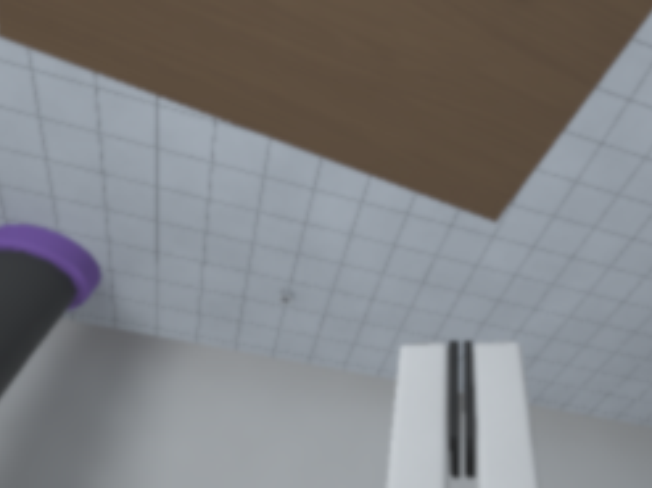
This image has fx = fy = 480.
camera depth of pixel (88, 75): 35 centimetres.
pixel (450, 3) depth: 26 centimetres.
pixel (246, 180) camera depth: 39 centimetres.
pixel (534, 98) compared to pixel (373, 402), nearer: Pixel (534, 98).
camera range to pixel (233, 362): 60 centimetres.
